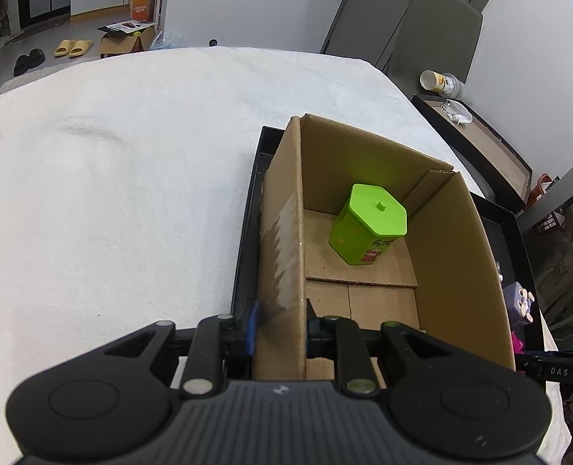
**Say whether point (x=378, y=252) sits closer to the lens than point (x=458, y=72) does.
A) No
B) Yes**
B)

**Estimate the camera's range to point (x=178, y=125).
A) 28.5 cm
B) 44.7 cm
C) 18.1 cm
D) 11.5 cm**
A)

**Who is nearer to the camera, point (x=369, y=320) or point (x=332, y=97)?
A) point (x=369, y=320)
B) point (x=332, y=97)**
A)

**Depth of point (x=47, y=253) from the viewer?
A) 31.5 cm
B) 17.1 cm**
B)

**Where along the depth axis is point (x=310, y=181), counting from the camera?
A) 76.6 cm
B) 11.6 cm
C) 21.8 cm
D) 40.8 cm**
C)

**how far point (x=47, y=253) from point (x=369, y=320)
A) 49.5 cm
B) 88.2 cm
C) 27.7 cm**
C)

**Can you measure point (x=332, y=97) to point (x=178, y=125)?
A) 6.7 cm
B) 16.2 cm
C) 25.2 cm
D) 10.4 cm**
C)

